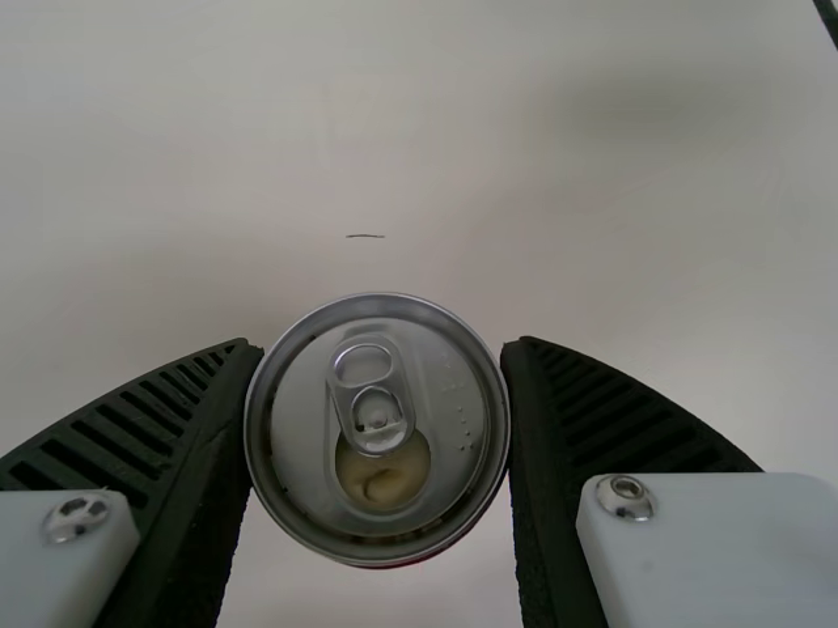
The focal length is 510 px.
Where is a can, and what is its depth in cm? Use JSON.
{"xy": [447, 391], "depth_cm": 11.0}
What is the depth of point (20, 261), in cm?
29.1
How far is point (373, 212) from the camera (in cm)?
32.3
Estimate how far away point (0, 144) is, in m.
0.308
